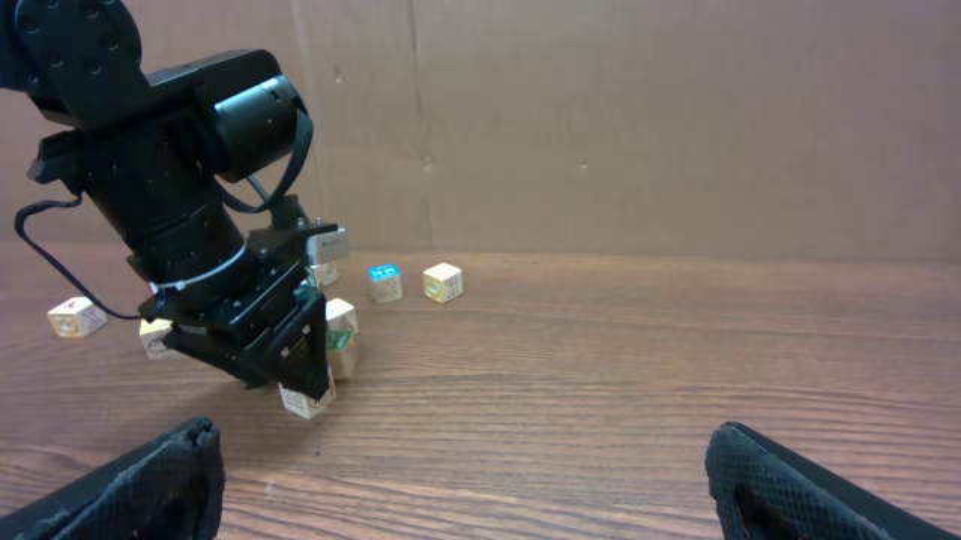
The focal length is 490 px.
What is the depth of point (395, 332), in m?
0.477
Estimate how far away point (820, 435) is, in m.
0.336
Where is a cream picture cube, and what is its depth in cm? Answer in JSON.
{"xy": [78, 317], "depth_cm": 48.0}
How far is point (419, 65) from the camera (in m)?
0.558
